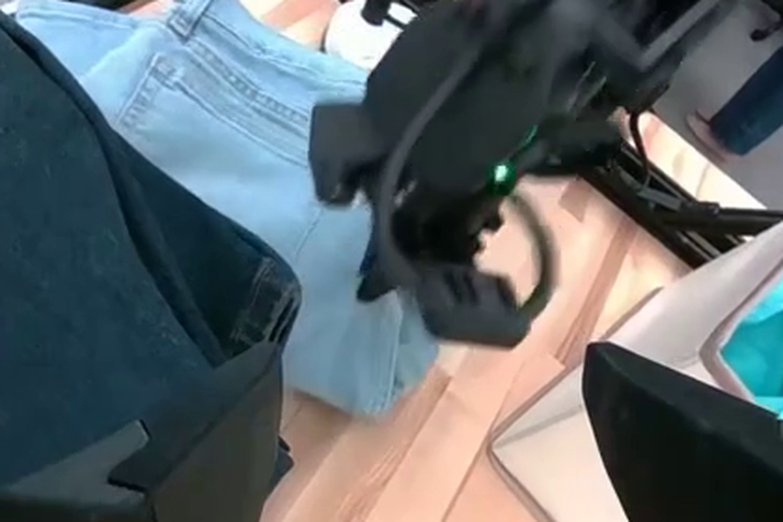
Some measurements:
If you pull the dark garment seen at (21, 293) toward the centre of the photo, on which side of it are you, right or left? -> right
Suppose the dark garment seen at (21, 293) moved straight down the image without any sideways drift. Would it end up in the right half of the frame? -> no
